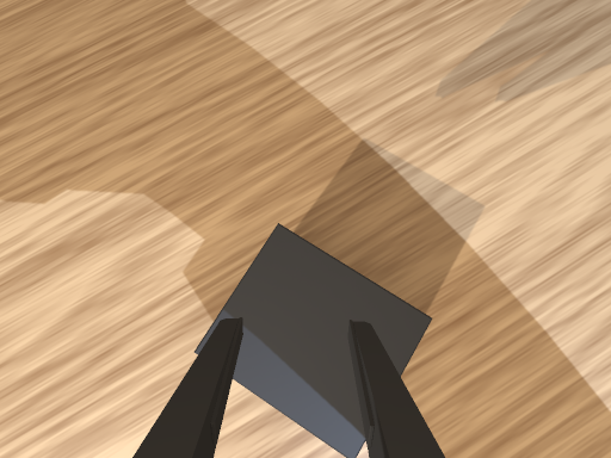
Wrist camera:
Compute the norm of the vector from pixel <333, 398> to the box located at <310, 335>. Measure in millimetres. Use a full sentence.

Measured in 3D, the distance from pixel <333, 398> to the box located at <310, 335> is 26 millimeters.

Is pixel <308, 426> at less than 270 millimeters from the camera?

Yes

How far is pixel <426, 1> away from pixel <97, 395>, in millimetres? Tell me briefly.

Pixel <426, 1> and pixel <97, 395> sit about 315 millimeters from each other.

How far is pixel <528, 317> beyond the box located at <310, 335> as seen from the camera, in millimetres? Use a full sentence.

The distance from the camera to pixel <528, 317> minus the distance to the box located at <310, 335> comes out to 49 millimeters.

At what distance from the camera does pixel <97, 395> appear, in millimetres? Use a full sentence.

Relative to the camera, pixel <97, 395> sits at a depth of 191 millimeters.

Pixel <426, 1> is how far from the camera, in millimetres? Tell me briefly.

In camera coordinates, pixel <426, 1> has a depth of 234 millimeters.

How far apart, point to point, are pixel <295, 134> and pixel <308, 426>, in millimetres? Use a full sentence.

The actual distance between pixel <295, 134> and pixel <308, 426> is close to 159 millimeters.

Is pixel <576, 162> further away from the camera than pixel <333, 398>?

Yes

